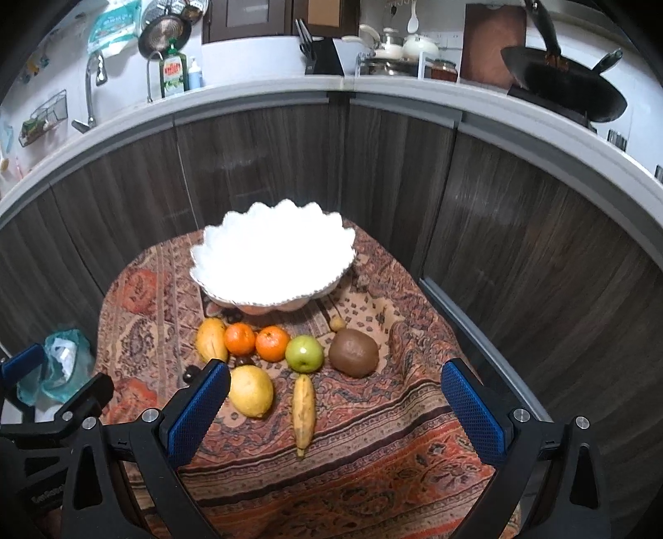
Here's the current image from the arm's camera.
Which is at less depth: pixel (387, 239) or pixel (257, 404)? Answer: Pixel (257, 404).
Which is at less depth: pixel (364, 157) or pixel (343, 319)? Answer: Pixel (343, 319).
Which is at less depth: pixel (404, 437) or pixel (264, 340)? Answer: Pixel (404, 437).
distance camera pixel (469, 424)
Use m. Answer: Roughly 0.077 m.
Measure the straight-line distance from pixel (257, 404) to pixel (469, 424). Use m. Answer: Roughly 0.233 m.
